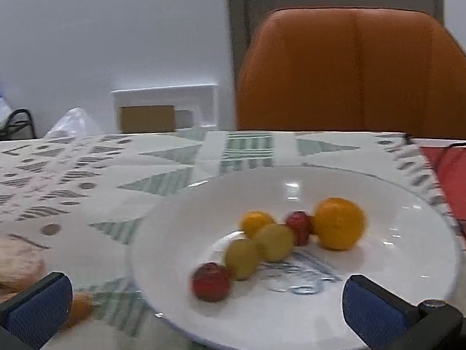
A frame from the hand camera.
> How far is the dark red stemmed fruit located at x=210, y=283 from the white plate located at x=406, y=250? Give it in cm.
13.1cm
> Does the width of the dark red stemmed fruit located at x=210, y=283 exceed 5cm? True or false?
false
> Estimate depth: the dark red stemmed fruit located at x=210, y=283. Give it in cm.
24.5cm
